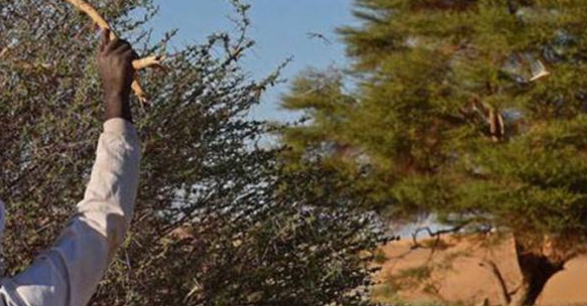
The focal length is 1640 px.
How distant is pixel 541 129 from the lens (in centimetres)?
2969

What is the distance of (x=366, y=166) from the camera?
903 cm

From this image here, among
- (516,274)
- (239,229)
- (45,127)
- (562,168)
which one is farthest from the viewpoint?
(516,274)

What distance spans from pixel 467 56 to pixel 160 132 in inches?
1045

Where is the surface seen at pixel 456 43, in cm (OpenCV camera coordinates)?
(323, -217, 3236)

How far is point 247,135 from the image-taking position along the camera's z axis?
6881 millimetres

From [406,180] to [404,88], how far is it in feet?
5.92

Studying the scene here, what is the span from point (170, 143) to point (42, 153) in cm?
86

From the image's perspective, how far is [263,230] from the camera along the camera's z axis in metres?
6.64

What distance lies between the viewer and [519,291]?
3328cm

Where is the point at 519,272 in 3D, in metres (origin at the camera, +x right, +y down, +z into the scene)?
(5.29, 2.79, 38.15)

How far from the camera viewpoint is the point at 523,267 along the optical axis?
33.2m

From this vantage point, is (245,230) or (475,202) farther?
(475,202)

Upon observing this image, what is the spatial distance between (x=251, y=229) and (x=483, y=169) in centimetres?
2403

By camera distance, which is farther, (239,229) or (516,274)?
(516,274)

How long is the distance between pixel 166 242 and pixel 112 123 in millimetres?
3079

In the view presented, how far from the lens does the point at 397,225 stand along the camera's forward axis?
33.2m

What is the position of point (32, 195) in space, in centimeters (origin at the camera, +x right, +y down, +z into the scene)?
(-88, 14, 552)

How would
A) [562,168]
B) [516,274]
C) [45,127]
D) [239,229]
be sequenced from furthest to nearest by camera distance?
[516,274], [562,168], [239,229], [45,127]

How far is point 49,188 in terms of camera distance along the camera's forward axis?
559cm

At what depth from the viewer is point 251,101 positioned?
6.79 meters

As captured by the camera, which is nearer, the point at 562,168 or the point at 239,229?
the point at 239,229

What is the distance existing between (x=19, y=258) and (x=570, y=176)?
24053 millimetres
